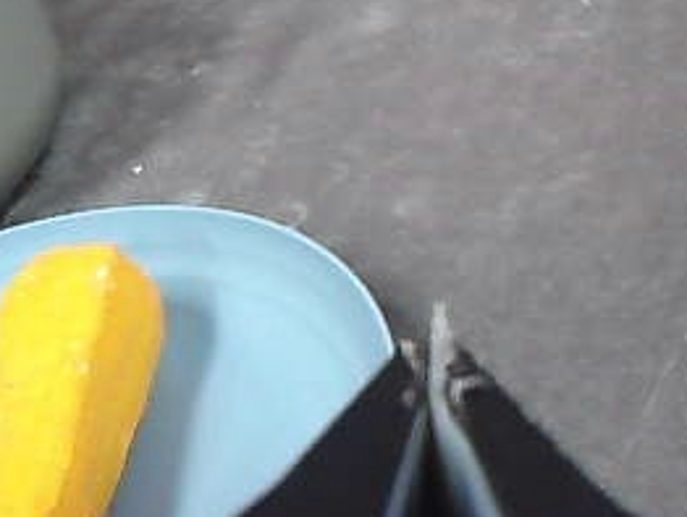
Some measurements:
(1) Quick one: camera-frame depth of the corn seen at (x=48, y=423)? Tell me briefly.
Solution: Estimated at 0.27 m.
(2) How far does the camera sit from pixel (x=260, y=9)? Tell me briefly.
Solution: 0.51 m or so.
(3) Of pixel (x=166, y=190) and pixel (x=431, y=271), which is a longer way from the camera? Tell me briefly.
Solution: Pixel (x=166, y=190), I'd say.
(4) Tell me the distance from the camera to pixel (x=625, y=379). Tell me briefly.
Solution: Estimated at 0.29 m.
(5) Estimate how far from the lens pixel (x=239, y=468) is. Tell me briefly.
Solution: I'd estimate 0.29 m.
